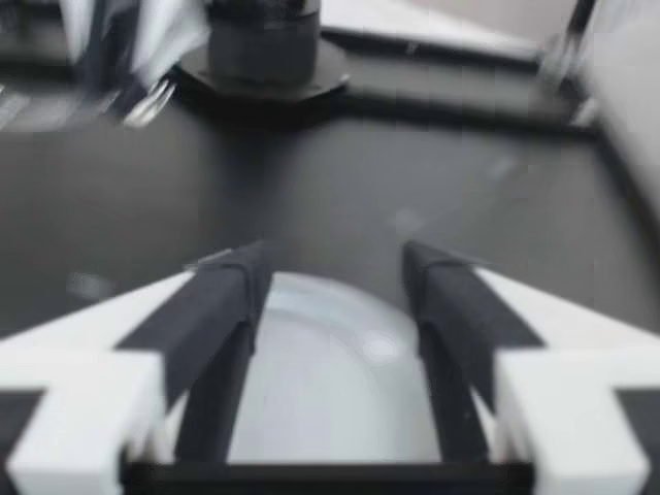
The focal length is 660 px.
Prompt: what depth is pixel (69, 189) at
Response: 55.8 cm

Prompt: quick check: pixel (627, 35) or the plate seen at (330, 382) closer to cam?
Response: the plate seen at (330, 382)

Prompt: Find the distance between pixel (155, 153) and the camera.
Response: 62.5 cm

